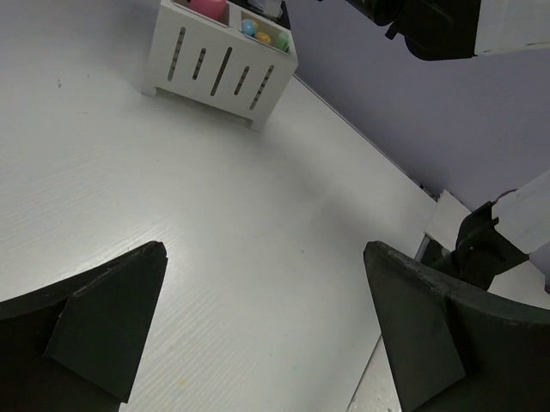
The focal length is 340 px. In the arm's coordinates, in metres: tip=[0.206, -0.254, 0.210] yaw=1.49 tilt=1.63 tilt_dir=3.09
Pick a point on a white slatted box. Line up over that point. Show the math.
White slatted box: pixel (203, 60)
Going straight down, the gripper lands at: (170, 374)
Offset right in the picture ≈ -0.053 m (measured in the arm's xy plane; from this camera angle, the point appears right of the landing spot)
Offset up in the picture ≈ 0.360 m
Picture right, in the arm's axes = (cos(yaw), sin(yaw)) = (cos(1.49), sin(1.49)) = (0.081, 0.997)
Picture up, in the arm's axes = (-sin(yaw), cos(yaw)) = (-0.997, 0.081)
Move = offset right × picture right + offset up × picture up = -0.053 × (0.081, 0.997) + 0.360 × (-0.997, 0.081) = (-0.363, -0.024) m
Goal = tip + move = (0.206, -0.254) + (-0.363, -0.024) = (-0.157, -0.278) m
Distance to move = √((-0.363)² + (-0.024)²) = 0.364 m
Lined up before moving (within 0.02 m)? 0.364 ≥ 0.02, so no
